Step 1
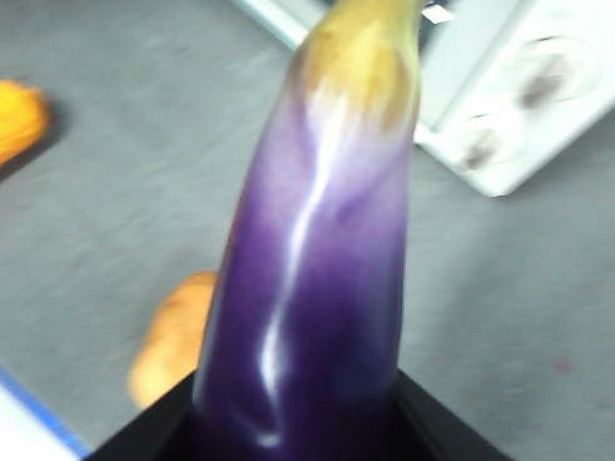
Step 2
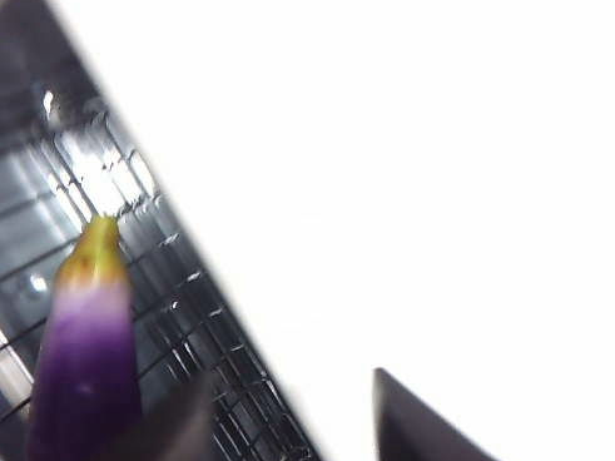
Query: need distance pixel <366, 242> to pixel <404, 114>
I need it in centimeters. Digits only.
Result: 4.1
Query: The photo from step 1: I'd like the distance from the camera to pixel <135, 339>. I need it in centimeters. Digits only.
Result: 37.4
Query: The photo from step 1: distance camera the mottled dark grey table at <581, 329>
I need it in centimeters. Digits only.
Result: 41.8
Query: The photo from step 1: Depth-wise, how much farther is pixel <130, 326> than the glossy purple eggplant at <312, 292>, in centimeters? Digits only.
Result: 29.5
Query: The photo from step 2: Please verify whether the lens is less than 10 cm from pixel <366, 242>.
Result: Nope
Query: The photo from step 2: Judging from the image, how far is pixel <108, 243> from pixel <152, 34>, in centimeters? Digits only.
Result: 9.0
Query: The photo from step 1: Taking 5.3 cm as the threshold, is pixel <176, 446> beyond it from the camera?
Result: Yep
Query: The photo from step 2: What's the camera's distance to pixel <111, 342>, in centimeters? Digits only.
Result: 21.5
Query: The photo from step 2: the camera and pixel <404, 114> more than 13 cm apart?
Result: Yep
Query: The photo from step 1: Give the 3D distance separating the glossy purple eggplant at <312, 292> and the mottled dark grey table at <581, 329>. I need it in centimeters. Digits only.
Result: 39.6
